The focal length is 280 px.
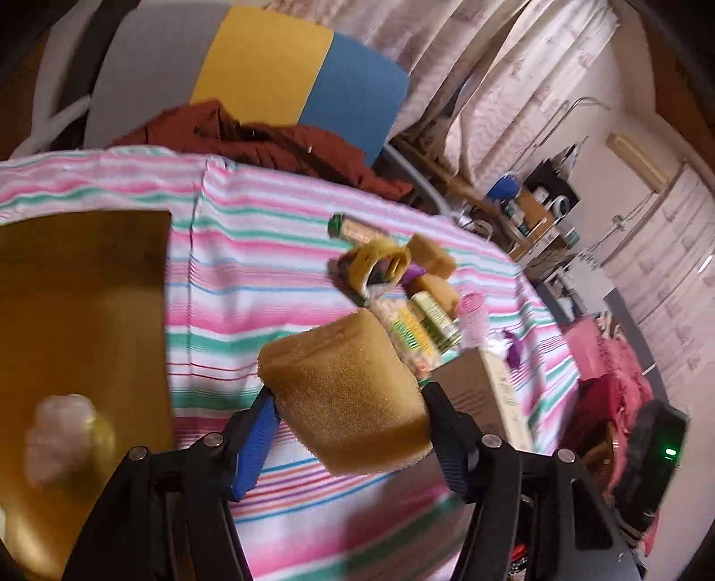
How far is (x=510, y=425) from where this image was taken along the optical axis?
15.8 centimetres

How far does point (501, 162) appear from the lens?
1.368 metres

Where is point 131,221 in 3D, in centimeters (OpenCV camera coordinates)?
(-17.0, -7.0, 15.3)

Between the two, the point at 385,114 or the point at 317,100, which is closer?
the point at 317,100

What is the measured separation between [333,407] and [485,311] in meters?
0.272

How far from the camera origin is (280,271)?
0.254 m

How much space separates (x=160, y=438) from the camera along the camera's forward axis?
124 mm

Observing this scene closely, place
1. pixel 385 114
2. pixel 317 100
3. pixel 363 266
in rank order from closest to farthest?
pixel 363 266 < pixel 317 100 < pixel 385 114

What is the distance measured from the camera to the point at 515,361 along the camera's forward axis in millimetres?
357

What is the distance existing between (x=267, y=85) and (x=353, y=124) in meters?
0.352

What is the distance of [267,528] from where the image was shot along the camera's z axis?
0.395 feet

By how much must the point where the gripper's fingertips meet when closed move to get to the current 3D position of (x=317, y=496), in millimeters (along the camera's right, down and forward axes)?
(-22, 84, 17)

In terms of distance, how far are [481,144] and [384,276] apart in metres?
1.452

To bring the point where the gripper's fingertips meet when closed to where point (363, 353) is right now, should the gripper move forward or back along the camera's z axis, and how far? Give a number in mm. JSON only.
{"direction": "back", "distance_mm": 31}

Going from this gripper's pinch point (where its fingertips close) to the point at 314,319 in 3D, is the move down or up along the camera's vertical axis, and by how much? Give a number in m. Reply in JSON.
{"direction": "up", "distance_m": 0.028}

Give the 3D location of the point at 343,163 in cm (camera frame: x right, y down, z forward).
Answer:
(-1.7, -32.0, 53.2)

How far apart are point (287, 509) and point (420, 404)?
4.53 inches

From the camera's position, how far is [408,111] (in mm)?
964

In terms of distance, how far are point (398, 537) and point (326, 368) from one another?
157 millimetres

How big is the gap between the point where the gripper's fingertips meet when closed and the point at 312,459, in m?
0.076

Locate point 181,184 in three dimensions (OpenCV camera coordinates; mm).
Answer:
(-203, -152, 255)

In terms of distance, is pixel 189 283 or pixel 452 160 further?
pixel 452 160

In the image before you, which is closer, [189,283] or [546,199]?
[189,283]

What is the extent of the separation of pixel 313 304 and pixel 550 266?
9.311ft

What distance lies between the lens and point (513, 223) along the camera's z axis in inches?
61.07

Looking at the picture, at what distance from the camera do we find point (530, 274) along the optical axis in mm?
2262

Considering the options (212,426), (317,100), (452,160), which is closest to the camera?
(212,426)
